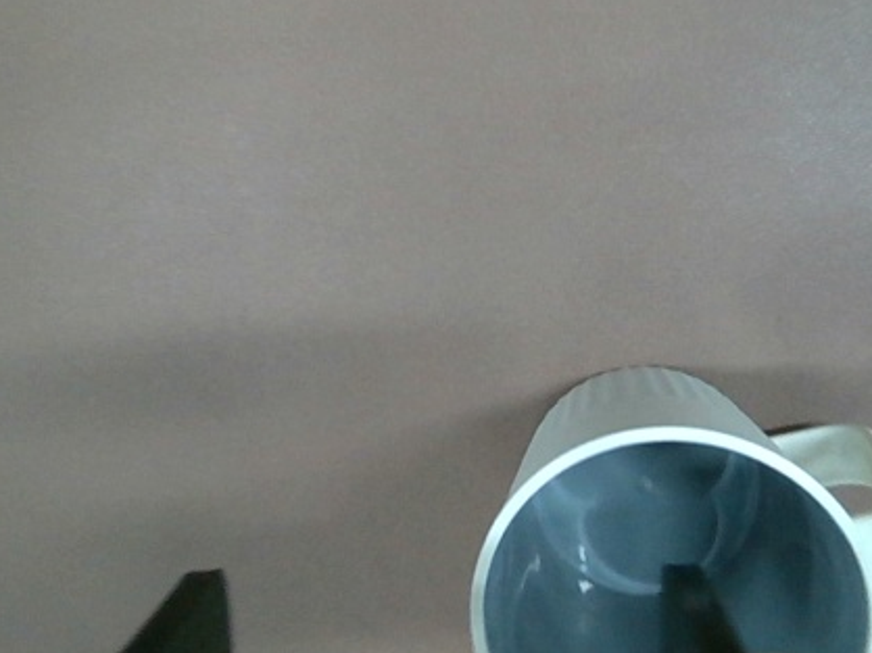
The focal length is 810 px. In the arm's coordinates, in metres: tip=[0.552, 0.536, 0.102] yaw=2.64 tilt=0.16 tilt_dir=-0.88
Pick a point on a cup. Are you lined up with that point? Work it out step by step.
Cup: pixel (645, 474)
Where the gripper would land: (505, 466)
Error right in the picture ~ 0.044 m
Error up in the picture ~ 0.001 m
Picture right, in the arm's axes = (cos(yaw), sin(yaw)) = (cos(2.64), sin(2.64)) = (-0.877, 0.481)
Picture up, in the arm's axes = (-sin(yaw), cos(yaw)) = (-0.481, -0.877)
Move = error right * picture right + error up * picture up = 0.044 * (-0.877, 0.481) + 0.001 * (-0.481, -0.877) = (-0.039, 0.020) m
New position = tip + move = (0.552, 0.536) + (-0.039, 0.020) = (0.513, 0.556) m
Distance to move = sqrt((-0.039)**2 + 0.020**2) = 0.044 m
Lined up (within 0.02 m)? 0.044 >= 0.02, so no
